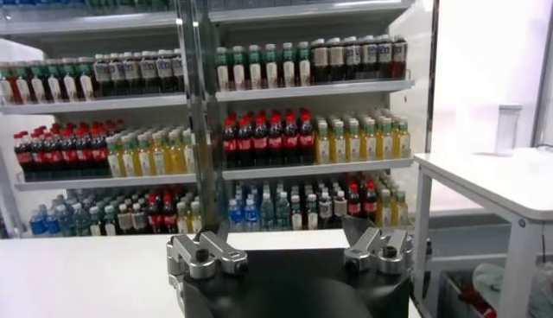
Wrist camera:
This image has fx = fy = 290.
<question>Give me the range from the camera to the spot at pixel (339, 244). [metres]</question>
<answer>0.539</answer>
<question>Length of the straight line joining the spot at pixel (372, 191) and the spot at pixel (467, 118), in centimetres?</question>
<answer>99.6</answer>
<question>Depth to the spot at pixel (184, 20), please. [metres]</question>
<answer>1.098</answer>
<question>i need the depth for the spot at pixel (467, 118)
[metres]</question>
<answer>1.816</answer>
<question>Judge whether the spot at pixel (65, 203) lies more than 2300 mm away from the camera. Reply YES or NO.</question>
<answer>NO</answer>
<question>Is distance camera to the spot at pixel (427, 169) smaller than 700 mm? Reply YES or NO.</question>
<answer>NO</answer>
